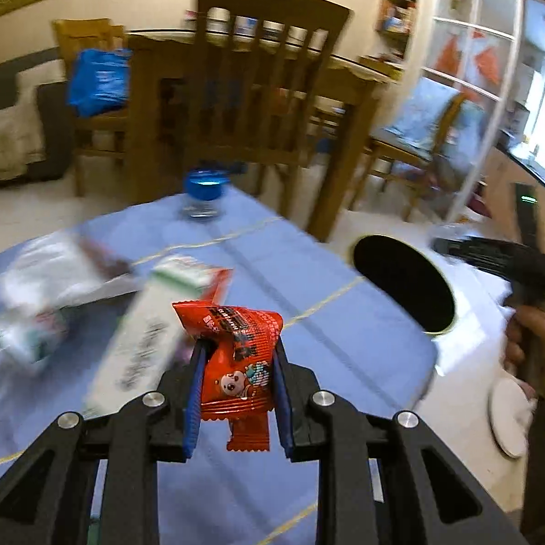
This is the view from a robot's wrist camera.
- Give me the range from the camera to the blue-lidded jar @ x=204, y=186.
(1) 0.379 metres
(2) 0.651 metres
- (1)
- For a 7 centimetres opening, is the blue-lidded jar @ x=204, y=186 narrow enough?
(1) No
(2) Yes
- (2)
